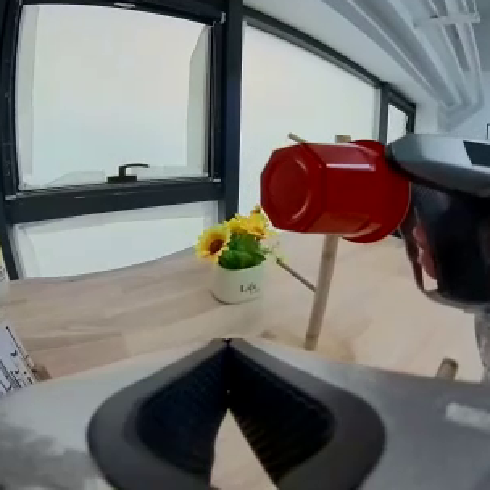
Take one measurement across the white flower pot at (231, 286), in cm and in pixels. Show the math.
Physical size ≈ 10.6 cm
Edge pixels: (211, 285), (261, 282)
Size in the image = √((261 - 211)² + (285 - 282)²) = 50 px
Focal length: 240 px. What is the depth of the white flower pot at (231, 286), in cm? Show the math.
Depth = focal length · physical size / size in the image = 240 · 10.6 / 50 = 50.9 cm
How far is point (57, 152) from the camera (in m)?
0.775
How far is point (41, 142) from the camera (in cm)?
73.7
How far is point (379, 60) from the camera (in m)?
1.346
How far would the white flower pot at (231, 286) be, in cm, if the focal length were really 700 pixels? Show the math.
Depth = focal length · physical size / size in the image = 700 · 10.6 / 50 = 148.4 cm
